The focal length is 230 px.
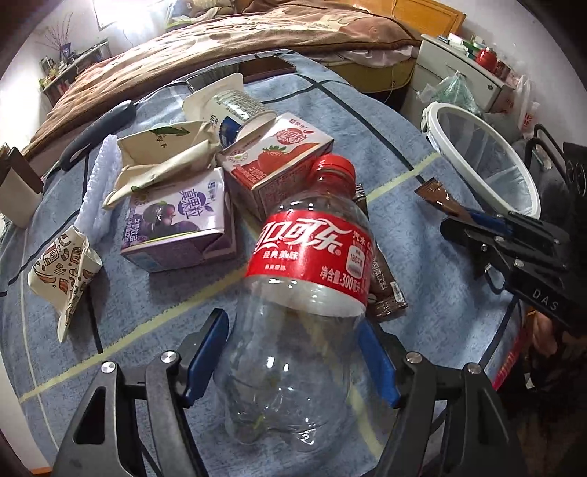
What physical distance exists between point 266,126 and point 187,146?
5.9 cm

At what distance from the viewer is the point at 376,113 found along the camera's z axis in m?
0.203

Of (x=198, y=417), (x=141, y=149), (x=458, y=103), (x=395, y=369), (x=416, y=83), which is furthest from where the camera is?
(x=416, y=83)

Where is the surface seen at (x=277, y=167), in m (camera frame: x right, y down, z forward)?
(-0.008, -0.053, 0.131)

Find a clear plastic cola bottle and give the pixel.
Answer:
(308, 250)

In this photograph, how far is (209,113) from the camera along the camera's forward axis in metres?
0.149

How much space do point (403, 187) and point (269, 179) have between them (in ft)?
0.388

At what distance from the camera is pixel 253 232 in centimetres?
15.4

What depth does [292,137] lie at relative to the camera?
0.468 ft

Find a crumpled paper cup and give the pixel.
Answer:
(62,268)

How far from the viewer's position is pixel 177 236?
113 millimetres

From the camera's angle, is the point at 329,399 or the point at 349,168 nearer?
the point at 329,399

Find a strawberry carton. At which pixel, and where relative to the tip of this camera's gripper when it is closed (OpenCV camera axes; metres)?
(279, 161), offset (-0.007, -0.092, 0.003)

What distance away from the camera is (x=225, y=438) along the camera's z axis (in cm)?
10.0

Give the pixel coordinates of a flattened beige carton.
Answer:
[161,158]

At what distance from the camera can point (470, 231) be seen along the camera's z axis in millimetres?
121

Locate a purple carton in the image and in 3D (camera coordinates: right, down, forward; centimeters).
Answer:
[176,228], at (-6.4, -1.4, 11.5)

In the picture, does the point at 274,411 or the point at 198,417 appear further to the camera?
the point at 198,417

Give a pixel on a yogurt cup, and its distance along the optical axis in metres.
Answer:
[235, 106], 0.143 metres

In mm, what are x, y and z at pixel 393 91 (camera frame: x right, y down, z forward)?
(471, -746, 765)

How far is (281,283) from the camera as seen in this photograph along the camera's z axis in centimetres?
8.9

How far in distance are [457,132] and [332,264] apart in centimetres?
42.3

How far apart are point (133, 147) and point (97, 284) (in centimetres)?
11.5
